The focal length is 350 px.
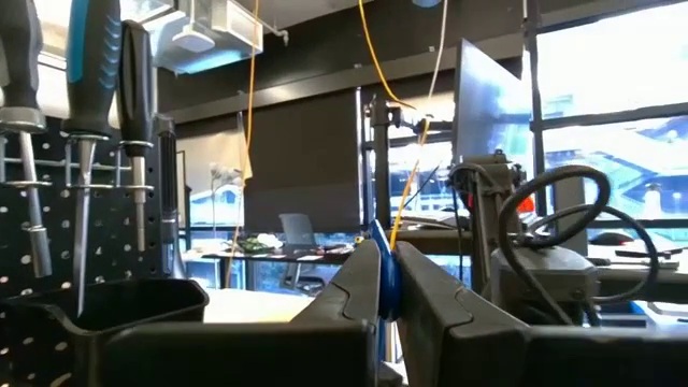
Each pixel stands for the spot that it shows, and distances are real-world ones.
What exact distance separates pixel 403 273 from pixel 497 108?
3.805 ft

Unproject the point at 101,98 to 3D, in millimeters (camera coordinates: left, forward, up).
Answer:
(180, 253, 73)

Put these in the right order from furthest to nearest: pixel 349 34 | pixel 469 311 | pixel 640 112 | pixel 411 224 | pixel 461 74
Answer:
1. pixel 349 34
2. pixel 640 112
3. pixel 411 224
4. pixel 461 74
5. pixel 469 311

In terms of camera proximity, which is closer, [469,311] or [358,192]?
[469,311]

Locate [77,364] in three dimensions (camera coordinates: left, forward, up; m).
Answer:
(0.155, 0.198, -0.097)

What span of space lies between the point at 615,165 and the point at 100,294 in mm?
3317

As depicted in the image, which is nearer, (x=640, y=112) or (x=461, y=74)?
(x=461, y=74)

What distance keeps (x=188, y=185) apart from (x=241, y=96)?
1258mm

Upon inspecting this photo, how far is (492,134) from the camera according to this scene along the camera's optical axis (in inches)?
42.96

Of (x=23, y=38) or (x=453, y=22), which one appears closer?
(x=23, y=38)

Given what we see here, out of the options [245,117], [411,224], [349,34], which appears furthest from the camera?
[245,117]

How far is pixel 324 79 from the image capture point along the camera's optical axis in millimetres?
3660

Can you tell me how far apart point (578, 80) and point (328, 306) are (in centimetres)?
339.7

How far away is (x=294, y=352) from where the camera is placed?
0.116ft

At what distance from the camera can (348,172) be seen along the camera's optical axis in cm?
347.9

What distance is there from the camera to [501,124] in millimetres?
1156

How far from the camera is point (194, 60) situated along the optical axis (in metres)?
3.69

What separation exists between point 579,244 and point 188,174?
4.24m

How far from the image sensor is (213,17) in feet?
9.51

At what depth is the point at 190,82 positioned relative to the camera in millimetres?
4259

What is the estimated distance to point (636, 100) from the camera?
8.524 feet

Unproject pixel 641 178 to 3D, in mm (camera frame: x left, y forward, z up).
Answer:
(-2231, 2609, 138)

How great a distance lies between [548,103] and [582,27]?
25.22 inches
